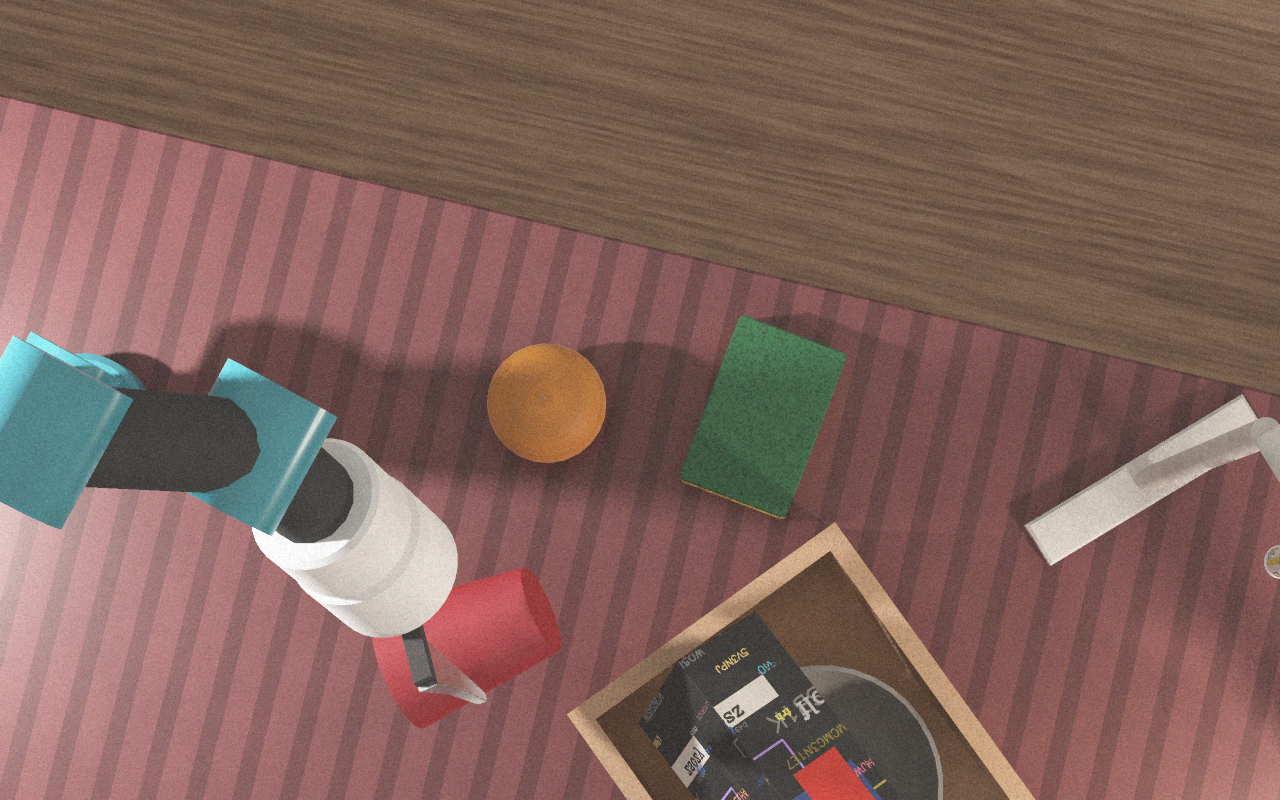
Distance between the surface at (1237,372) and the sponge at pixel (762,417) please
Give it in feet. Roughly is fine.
About 3 ft apart.
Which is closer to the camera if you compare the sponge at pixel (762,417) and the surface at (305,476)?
Going with the surface at (305,476).
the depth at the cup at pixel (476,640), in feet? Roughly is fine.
About 5 ft from the camera.
